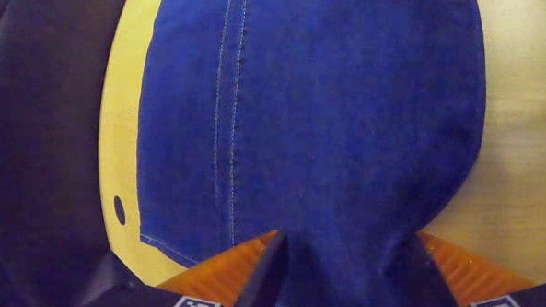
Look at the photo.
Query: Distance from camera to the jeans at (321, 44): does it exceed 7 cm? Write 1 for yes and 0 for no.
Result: 1
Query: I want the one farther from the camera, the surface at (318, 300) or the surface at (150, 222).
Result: the surface at (150, 222)
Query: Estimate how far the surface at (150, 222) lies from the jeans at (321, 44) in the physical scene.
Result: 27.1 cm
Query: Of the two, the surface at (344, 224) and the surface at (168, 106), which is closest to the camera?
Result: the surface at (344, 224)
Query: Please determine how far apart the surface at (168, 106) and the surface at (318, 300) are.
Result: 22.2 cm
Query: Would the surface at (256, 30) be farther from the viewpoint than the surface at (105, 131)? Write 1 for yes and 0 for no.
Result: 0
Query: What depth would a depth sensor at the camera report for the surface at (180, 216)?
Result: 26.1 cm
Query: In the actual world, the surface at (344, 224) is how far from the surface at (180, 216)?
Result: 16.6 cm
